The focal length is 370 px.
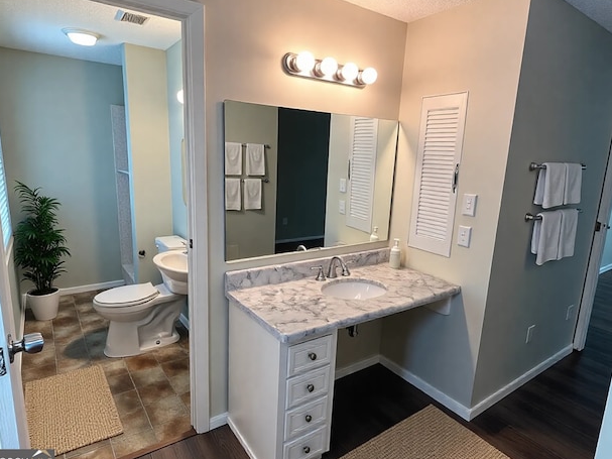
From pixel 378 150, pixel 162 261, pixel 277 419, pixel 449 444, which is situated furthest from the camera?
pixel 162 261

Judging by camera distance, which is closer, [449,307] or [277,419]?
[277,419]

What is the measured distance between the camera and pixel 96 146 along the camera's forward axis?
12.3ft

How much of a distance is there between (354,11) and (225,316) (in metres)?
1.88

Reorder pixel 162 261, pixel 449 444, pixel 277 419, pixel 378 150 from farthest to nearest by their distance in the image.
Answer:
pixel 162 261
pixel 378 150
pixel 449 444
pixel 277 419

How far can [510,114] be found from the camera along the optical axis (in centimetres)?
191

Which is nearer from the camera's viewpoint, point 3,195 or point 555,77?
point 555,77

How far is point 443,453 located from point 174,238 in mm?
2647

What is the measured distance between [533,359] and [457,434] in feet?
3.12

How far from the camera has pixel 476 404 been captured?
225cm

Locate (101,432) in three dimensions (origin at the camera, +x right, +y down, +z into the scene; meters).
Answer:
(-1.13, 1.11, 2.03)

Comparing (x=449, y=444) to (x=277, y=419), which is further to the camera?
(x=449, y=444)

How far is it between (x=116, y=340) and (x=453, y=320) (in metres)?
2.42

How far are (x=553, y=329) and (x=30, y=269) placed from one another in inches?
177

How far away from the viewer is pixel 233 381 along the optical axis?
2025mm

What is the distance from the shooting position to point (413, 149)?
242 centimetres

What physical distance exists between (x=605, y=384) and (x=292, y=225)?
2491 millimetres

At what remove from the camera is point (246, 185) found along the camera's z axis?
2032 millimetres

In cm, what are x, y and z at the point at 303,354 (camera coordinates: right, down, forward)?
(-1, 55, 162)

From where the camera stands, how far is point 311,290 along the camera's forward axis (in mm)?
2049

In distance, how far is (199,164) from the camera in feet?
5.84

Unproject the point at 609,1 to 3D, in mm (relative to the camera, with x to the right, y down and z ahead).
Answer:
(1568, -1177, 1919)

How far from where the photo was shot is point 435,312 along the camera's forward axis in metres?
2.36
